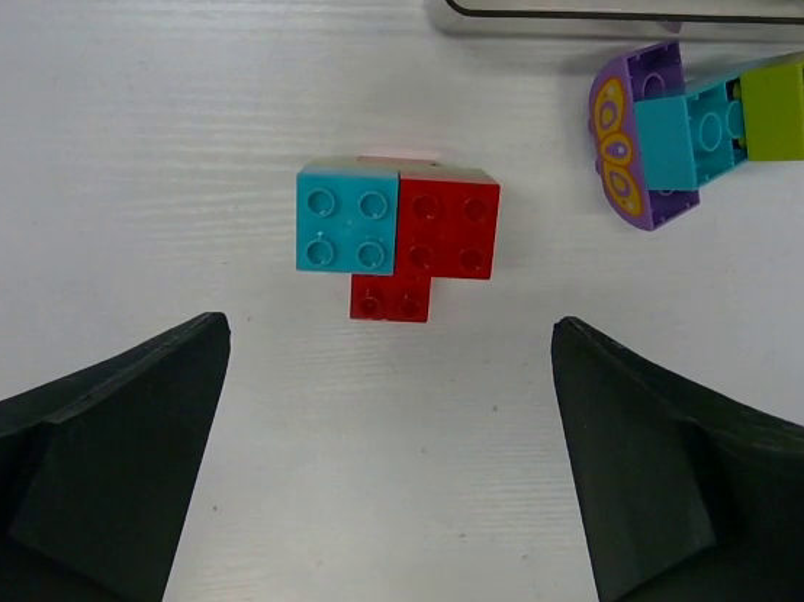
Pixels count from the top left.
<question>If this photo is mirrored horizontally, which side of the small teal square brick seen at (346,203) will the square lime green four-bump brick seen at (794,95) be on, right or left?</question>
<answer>Left.</answer>
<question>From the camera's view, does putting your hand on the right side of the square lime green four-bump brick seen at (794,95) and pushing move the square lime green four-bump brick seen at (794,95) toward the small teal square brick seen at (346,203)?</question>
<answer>Yes.</answer>
